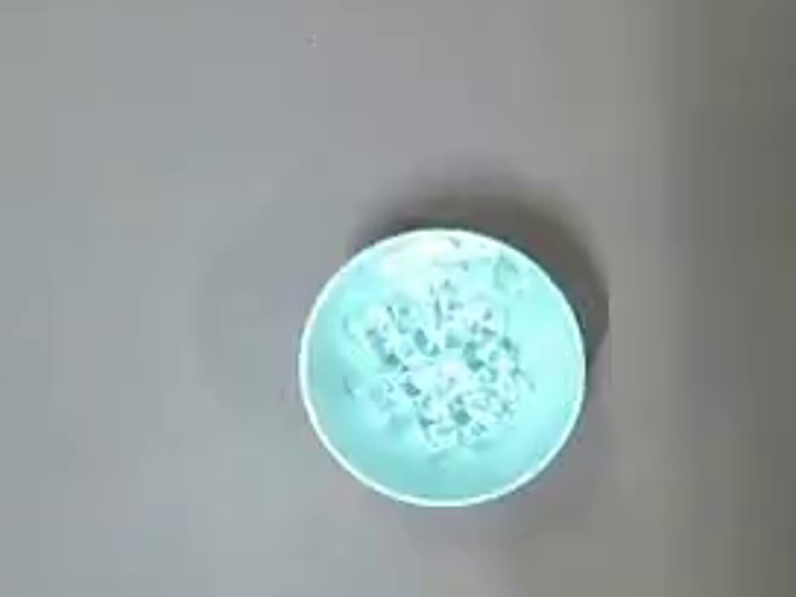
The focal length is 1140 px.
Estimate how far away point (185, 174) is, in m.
0.568
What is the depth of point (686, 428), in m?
0.598
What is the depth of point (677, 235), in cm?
58.0
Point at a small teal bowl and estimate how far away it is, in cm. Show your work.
Location: (440, 338)
Endpoints: (299, 367), (586, 367)
Size in the image = 586 - 299 = 287 px
Physical size: about 13.7 cm
Distance = focal length * physical size / size in the image = 1140 * 13.7 / 287 = 54.4 cm
